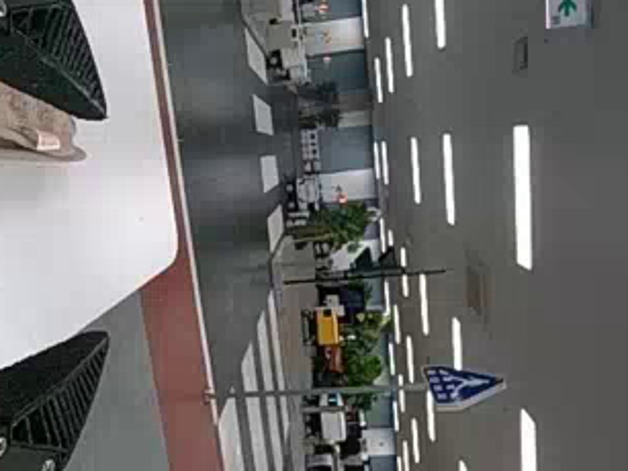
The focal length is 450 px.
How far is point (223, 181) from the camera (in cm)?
446.1
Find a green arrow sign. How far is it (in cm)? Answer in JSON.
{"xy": [567, 7], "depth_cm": 265.4}
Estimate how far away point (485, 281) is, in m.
5.134
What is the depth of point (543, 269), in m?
3.670
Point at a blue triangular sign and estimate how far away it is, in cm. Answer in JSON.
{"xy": [463, 388], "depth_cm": 282.8}
